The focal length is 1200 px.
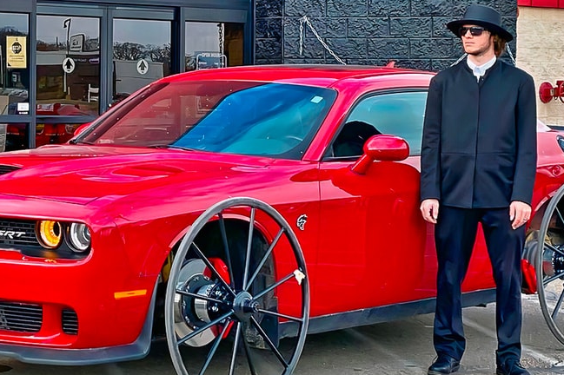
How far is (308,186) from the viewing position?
18.1ft

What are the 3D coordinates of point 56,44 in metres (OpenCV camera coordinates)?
(-2.26, -1.43, 11.98)

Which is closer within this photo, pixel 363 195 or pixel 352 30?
pixel 363 195

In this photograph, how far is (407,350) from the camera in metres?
6.55

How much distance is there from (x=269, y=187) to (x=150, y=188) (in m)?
0.68

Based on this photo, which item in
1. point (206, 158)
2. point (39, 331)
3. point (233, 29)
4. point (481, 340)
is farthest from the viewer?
point (233, 29)

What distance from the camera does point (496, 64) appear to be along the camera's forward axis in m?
5.84

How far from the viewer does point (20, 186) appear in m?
4.84

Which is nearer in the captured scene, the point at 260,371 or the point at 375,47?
the point at 260,371

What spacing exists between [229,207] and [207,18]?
8.10 m

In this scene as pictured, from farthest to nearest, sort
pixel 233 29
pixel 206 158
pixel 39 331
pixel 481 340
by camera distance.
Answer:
1. pixel 233 29
2. pixel 481 340
3. pixel 206 158
4. pixel 39 331

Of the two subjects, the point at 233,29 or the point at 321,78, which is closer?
the point at 321,78

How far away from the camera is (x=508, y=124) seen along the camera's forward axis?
5759 mm

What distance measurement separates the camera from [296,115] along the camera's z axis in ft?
19.5

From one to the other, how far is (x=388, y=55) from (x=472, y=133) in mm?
7584

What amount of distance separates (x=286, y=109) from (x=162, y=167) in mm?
935

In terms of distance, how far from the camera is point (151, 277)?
4.73 m

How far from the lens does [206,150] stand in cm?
577

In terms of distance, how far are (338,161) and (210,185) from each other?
0.92 metres

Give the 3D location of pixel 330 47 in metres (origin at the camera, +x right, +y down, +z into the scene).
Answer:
(0.52, -1.51, 13.00)

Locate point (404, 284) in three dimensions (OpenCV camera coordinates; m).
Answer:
(0.61, 0.48, 5.96)

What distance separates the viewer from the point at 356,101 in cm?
601

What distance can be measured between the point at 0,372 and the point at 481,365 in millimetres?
2437
